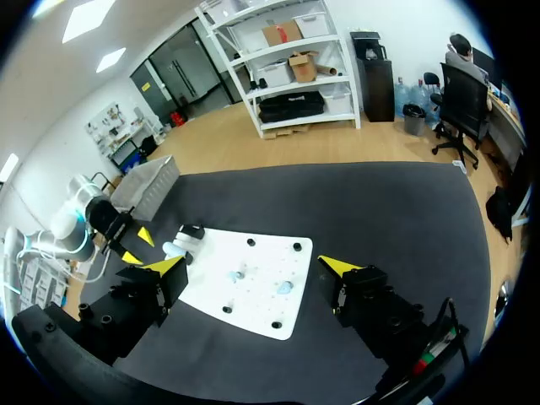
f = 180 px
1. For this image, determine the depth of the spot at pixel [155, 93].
approximately 366 cm
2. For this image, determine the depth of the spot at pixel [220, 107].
approximately 374 cm
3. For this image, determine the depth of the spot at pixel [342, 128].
approximately 165 cm
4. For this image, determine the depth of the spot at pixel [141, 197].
approximately 45 cm
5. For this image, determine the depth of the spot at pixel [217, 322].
approximately 23 cm
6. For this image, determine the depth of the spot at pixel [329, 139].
approximately 161 cm
